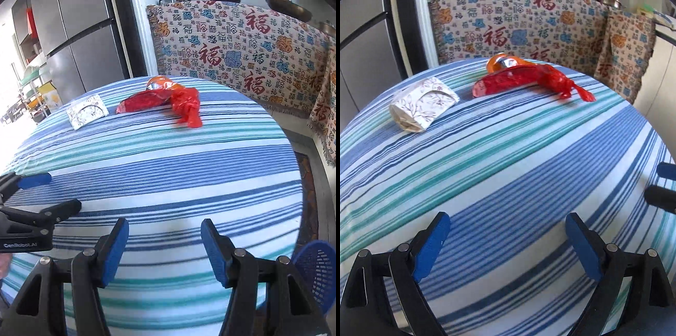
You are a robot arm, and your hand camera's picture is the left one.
Taking depth into account, what's the distance between the flattened white floral paper carton at (x=87, y=111) and the patterned blanket-covered sofa at (x=244, y=57)? Write numbers in words.
seventy-six centimetres
Compare the depth of the flattened white floral paper carton at (x=87, y=111) and the crumpled red plastic wrapper at (x=185, y=103). Which is farther?
the flattened white floral paper carton
Estimate the camera's range to point (x=224, y=212). Write numbers in words.
fifteen centimetres
what is distance of point (x=218, y=151) to the camera
Write numbers in words.
twenty centimetres
What's the as-the-crow-flies distance from the crumpled red plastic wrapper at (x=185, y=103) to point (x=84, y=268)? Write numbers in words.
twenty-five centimetres
Under 30 centimetres from the camera, the patterned blanket-covered sofa at (x=244, y=57)? (yes/no)
no
